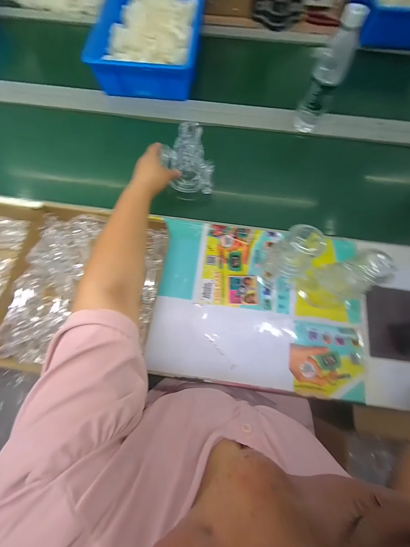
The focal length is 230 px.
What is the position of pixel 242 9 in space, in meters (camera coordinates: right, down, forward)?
(0.127, -0.897, 0.771)

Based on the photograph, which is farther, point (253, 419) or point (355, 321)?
point (355, 321)

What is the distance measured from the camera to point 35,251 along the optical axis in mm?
454

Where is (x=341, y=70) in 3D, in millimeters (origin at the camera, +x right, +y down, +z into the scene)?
(288, -429, 480)

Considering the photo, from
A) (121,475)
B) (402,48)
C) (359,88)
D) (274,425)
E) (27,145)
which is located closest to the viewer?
(121,475)

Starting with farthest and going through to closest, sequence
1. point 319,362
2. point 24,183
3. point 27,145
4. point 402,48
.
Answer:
point 24,183 > point 27,145 > point 402,48 > point 319,362

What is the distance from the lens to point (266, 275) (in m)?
0.482

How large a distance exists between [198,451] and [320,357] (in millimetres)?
310

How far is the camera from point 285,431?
307 mm

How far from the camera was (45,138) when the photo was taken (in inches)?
47.05

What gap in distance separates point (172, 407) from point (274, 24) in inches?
44.73

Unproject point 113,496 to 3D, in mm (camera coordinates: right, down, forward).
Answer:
(-70, 171, 175)

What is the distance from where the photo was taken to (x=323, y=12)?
785 mm

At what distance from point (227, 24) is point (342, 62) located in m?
0.597

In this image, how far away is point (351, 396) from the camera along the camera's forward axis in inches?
16.73

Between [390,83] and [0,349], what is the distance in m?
1.327

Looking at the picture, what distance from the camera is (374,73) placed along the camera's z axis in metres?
0.805

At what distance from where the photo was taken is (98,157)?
1393 mm

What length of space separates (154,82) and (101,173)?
999mm

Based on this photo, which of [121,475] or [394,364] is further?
[394,364]

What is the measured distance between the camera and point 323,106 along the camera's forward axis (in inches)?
22.39

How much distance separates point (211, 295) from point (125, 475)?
32.1cm

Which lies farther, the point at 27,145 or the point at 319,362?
the point at 27,145
